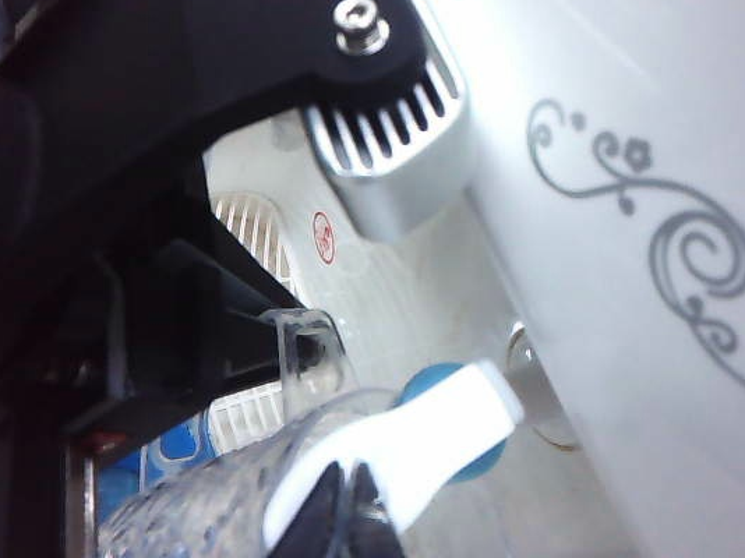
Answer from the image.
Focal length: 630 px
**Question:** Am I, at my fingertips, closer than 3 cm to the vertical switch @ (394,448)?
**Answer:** Yes.

